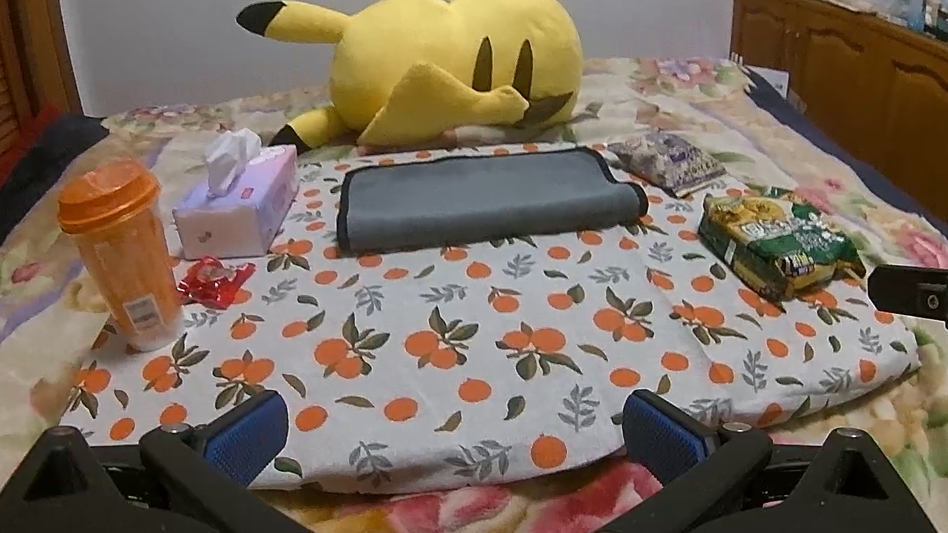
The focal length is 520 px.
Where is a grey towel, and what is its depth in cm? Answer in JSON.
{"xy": [482, 203], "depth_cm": 50.4}
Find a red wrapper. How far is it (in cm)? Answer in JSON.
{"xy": [213, 280], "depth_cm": 42.2}
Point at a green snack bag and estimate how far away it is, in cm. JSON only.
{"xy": [780, 238], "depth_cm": 40.7}
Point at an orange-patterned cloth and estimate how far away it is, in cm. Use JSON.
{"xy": [454, 336], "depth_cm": 37.7}
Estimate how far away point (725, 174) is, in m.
0.609
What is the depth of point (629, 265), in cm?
44.9
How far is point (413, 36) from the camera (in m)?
0.687
